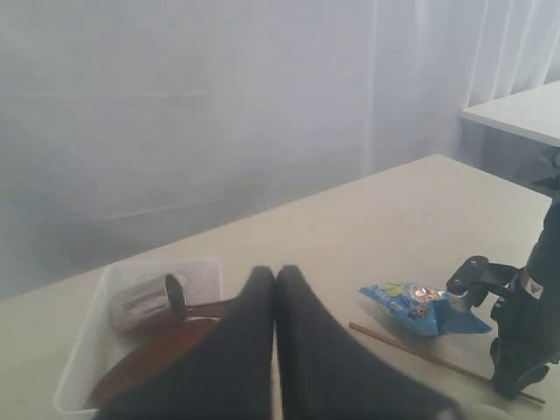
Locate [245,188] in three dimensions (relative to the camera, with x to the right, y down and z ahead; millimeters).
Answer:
(-89, -8, 1140)

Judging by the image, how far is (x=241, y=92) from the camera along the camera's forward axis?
101.1 cm

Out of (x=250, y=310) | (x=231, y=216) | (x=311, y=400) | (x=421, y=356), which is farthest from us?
(x=231, y=216)

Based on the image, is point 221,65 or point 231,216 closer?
point 221,65

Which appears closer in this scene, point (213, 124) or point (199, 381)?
point (199, 381)

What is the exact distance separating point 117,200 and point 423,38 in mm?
929

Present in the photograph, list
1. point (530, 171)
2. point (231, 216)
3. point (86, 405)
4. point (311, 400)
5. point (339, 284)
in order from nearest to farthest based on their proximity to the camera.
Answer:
point (311, 400) → point (86, 405) → point (339, 284) → point (231, 216) → point (530, 171)

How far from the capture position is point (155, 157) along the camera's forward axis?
97.9 cm

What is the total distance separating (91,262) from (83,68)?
0.44m

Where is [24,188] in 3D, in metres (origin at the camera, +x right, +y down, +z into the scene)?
(-0.505, -0.006, 0.863)

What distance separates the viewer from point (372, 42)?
3.732 feet

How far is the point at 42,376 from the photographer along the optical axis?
1.709 feet

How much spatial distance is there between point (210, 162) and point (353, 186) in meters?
0.35

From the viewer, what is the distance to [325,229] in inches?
32.10

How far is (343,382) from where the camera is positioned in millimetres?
63

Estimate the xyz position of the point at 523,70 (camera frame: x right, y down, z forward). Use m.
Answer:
(0.892, -0.443, 1.590)

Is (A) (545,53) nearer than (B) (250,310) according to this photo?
No

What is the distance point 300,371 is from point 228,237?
0.73 meters

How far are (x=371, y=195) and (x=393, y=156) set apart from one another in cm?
49.3

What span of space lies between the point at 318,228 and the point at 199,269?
29.7 centimetres

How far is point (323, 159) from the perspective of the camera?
1.24 m

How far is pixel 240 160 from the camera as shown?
109.3 cm

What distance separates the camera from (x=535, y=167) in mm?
1563
